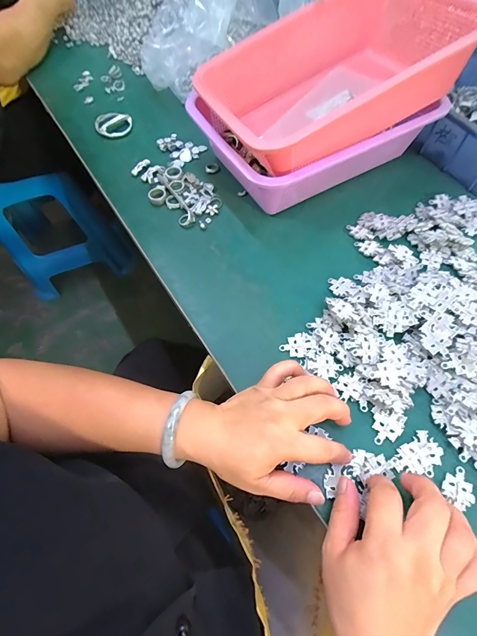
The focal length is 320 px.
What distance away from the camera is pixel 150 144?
1.683ft

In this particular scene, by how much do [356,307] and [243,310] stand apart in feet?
0.408

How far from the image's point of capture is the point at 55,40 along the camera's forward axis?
66.6 cm

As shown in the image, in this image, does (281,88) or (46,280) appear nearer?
(281,88)

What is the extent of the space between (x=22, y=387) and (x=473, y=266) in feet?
1.616

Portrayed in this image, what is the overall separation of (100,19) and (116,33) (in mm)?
103

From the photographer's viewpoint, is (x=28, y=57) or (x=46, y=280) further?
(x=46, y=280)

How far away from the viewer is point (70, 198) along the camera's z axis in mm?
977

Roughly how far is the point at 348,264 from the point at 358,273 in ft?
0.058

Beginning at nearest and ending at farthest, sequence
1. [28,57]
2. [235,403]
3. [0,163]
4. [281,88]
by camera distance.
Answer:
1. [235,403]
2. [281,88]
3. [28,57]
4. [0,163]

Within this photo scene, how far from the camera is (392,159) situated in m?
0.468

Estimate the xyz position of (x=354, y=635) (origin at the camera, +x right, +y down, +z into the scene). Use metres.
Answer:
(0.074, 0.203, 0.203)

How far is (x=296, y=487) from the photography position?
0.262 metres

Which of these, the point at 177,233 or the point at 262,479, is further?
the point at 177,233

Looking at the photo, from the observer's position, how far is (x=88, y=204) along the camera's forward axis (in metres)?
1.047

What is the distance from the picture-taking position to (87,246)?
1.118 meters

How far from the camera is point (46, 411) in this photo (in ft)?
0.864

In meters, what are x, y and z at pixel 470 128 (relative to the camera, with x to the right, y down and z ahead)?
(0.299, -0.244, 0.409)

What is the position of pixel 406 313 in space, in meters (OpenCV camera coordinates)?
(0.178, -0.005, 0.336)

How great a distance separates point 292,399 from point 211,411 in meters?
0.074

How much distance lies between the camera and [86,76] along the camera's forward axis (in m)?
0.614

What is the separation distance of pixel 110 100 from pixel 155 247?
1.195 feet

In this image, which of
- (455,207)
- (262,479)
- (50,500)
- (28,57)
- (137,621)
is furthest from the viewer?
(28,57)
